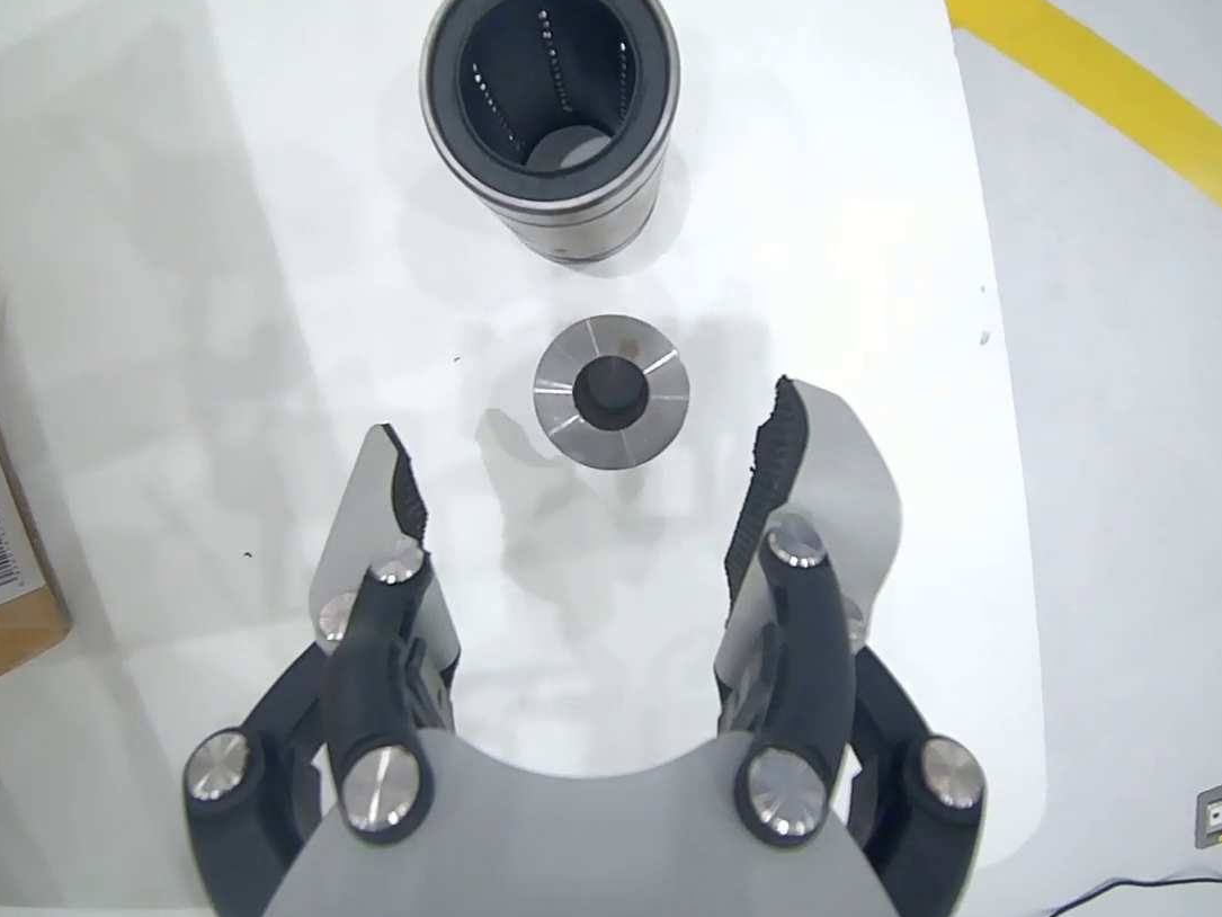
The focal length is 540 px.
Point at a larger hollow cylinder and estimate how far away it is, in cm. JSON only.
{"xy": [551, 107], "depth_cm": 15.1}
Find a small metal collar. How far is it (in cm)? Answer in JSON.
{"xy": [611, 390], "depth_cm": 12.9}
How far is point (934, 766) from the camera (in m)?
0.069
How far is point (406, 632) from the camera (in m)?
0.080
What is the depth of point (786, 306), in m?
0.172
